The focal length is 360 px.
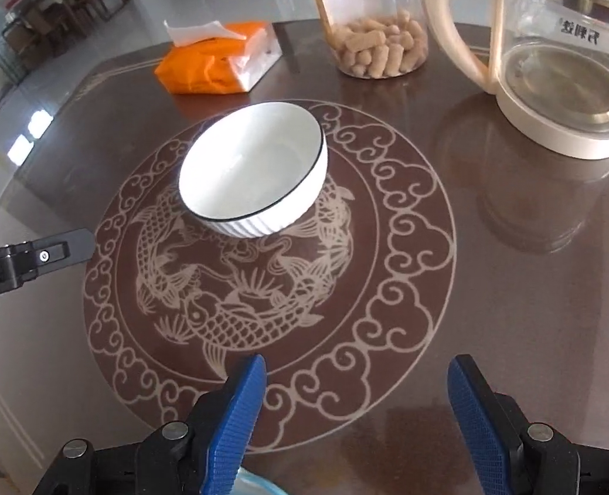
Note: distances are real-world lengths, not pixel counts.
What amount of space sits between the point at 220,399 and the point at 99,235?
0.34 meters

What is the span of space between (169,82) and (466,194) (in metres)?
0.39

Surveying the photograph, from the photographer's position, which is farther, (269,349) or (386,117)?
(386,117)

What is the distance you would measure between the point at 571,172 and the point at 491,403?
9.79 inches

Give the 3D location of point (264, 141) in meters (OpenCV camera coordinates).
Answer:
(-0.033, -0.084, 0.280)

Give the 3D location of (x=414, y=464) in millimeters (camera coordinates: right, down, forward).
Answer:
(62, 128, 179)

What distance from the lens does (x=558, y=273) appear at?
20.2cm

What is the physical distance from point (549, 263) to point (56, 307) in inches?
18.58

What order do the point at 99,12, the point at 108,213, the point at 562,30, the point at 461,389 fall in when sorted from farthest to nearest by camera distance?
the point at 99,12 > the point at 108,213 > the point at 562,30 > the point at 461,389

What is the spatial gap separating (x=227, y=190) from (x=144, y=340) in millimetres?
142

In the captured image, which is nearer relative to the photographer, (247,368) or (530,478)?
(530,478)

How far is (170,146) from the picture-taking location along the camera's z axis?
1.276ft

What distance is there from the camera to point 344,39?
315 mm

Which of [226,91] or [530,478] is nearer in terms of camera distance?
[530,478]

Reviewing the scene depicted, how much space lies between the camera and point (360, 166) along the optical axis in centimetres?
29.1

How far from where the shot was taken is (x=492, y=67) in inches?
10.21

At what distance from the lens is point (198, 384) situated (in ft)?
0.80

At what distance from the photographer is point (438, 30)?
24.9cm

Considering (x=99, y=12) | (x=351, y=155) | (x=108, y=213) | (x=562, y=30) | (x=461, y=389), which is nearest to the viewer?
(x=461, y=389)

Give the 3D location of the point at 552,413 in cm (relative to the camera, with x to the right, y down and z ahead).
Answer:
(14.7, 10.1, 16.4)

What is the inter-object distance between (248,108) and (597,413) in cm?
33.7

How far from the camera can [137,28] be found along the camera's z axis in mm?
2439

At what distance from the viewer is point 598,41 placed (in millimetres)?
155
